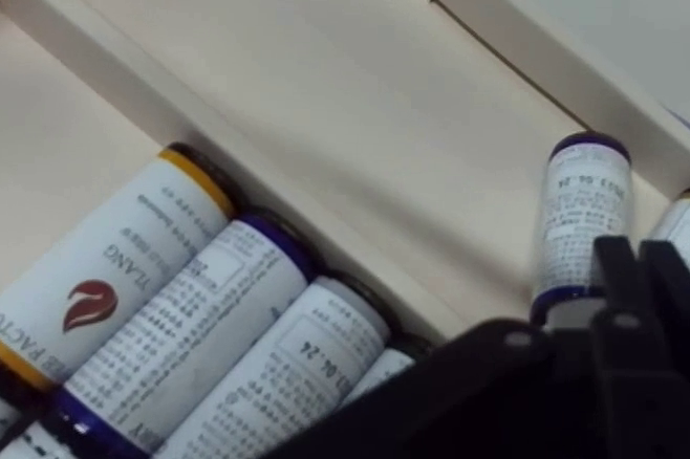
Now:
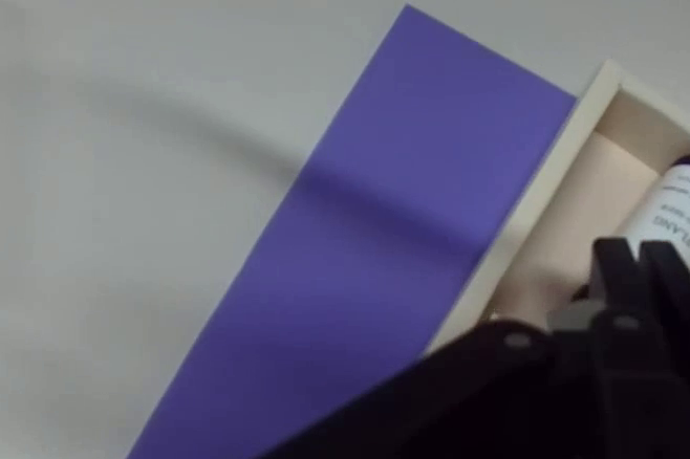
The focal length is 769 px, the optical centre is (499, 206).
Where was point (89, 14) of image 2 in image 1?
out of view
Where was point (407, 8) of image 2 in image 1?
out of view
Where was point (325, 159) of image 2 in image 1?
out of view
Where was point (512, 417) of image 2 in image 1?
on the gripper
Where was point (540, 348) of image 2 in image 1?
on the gripper
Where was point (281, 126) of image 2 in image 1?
out of view
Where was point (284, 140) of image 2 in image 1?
out of view
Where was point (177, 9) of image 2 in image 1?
out of view
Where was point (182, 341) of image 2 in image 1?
out of view
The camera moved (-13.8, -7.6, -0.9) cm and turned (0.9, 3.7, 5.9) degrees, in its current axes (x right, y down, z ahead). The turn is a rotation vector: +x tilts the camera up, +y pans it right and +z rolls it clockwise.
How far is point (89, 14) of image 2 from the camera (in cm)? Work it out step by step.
Match in image 1: out of view, so can't triangulate
Depth ~ 20.9 cm
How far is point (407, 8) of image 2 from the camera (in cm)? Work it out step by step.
Match in image 1: out of view, so can't triangulate
Depth ~ 24.2 cm
